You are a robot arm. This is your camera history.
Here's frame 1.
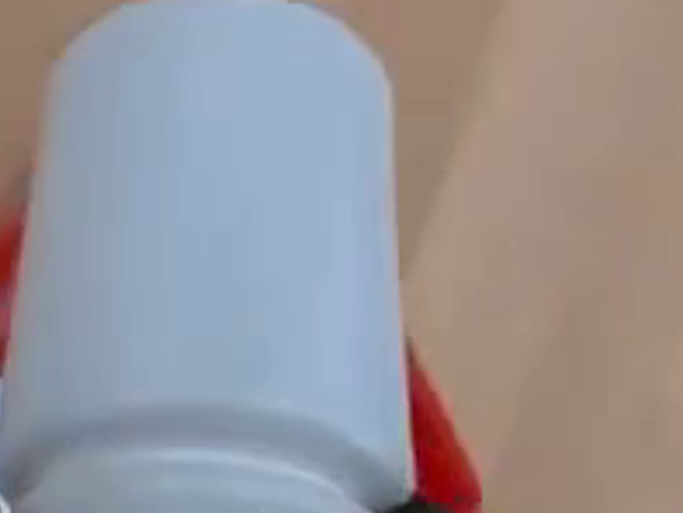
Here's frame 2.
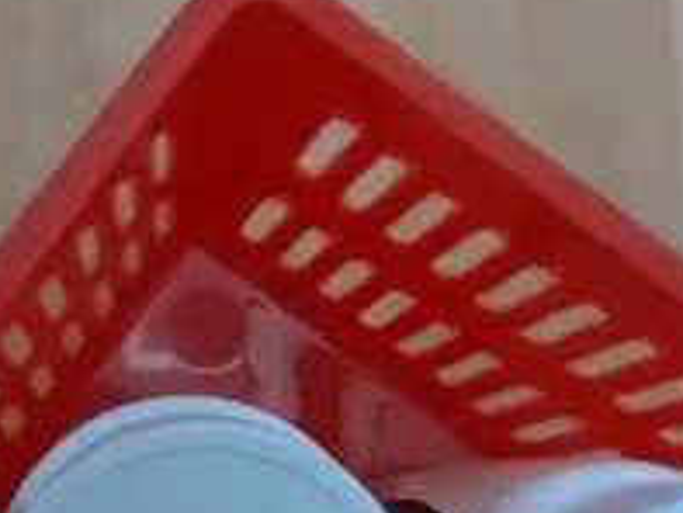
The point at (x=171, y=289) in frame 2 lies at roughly 16.9 centimeters from the camera.
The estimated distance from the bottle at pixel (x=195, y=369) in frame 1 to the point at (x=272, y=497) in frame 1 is 1.2 centimeters.
